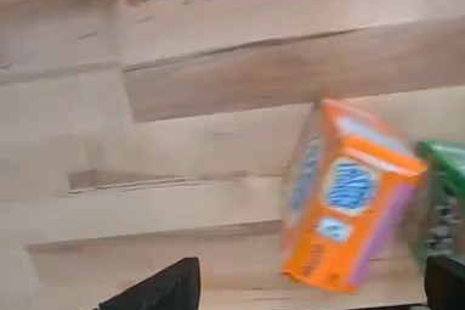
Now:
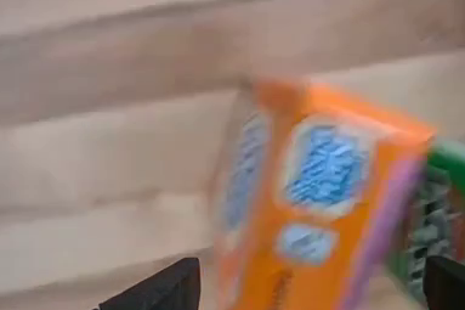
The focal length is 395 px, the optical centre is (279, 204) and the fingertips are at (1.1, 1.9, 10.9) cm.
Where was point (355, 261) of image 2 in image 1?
[364, 245]
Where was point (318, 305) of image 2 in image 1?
[339, 268]
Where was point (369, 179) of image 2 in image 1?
[376, 197]
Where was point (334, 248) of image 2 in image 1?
[350, 235]
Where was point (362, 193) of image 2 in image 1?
[371, 205]
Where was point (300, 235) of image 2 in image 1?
[331, 224]
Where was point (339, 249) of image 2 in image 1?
[353, 236]
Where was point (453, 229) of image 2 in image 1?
[456, 231]
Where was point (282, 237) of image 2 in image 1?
[321, 223]
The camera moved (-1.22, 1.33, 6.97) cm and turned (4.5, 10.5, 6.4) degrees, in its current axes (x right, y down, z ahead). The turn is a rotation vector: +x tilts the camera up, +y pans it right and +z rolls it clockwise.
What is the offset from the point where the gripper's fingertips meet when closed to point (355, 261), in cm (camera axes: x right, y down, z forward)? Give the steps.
In image 1: (364, 245)
Lens distortion: small
Without the rotation = (364, 245) rotated by (-4.5, -10.5, -6.4) degrees = (297, 270)
Parallax in x = 297 - 355 = -58 px
Pixels from centre = 297 - 279 = 18 px
Depth = (focal length × move right - pixels from centre × move ahead) / parallax = (395 × (-1.22) - 18 × 6.97) / (-58) = (-481.9 - 125.46) / (-58) = -607.36 / (-58) = 10.5 cm
Right of the camera = (x - centre x) × depth / focal length = (355 - 279) × 10.5 / 395 = 2.0 cm
Down from the camera = (y - centre y) × depth / focal length = (261 - 204) × 10.5 / 395 = 1.5 cm
From the fingertips = (right, down, depth) - fingertips = (2.0, 1.5, 10.5) - (1.1, 1.9, 10.9) = (0.9, -0.4, -0.4) cm
Would closing now pinch that exact spot? yes
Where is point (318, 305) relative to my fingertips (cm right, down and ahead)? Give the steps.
In image 1: (339, 268)
Lens distortion: small
Without the rotation = (339, 268) rotated by (-4.5, -10.5, -6.4) degrees = (275, 296)
Parallax in x = 275 - 318 = -43 px
Pixels from centre = 275 - 279 = -4 px
Depth = (focal length × move right - pixels from centre × move ahead) / parallax = (395 × (-1.22) - (-4) × 6.97) / (-43) = (-481.9 - (-27.88)) / (-43) = -454.02 / (-43) = 10.6 cm
Right of the camera = (x - centre x) × depth / focal length = (318 - 279) × 10.6 / 395 = 1.0 cm
Down from the camera = (y - centre y) × depth / focal length = (305 - 204) × 10.6 / 395 = 2.7 cm
From the fingertips = (right, down, depth) - fingertips = (1.0, 2.7, 10.6) - (1.1, 1.9, 10.9) = (-0.1, 0.8, -0.3) cm
Would closing now pinch that exact spot? yes
